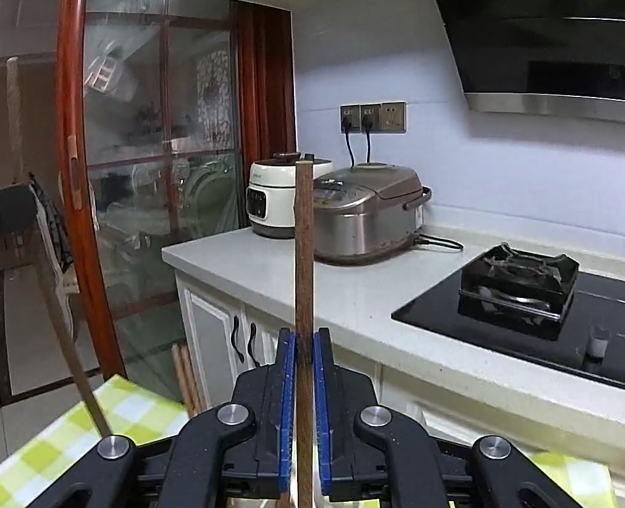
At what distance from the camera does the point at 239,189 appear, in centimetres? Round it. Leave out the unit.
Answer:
149
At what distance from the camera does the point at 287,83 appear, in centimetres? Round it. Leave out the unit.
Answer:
137
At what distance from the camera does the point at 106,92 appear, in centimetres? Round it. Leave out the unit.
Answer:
101
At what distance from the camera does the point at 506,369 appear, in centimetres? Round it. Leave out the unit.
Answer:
46
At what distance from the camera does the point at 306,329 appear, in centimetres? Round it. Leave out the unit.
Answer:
12
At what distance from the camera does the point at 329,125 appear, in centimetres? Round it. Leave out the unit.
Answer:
131
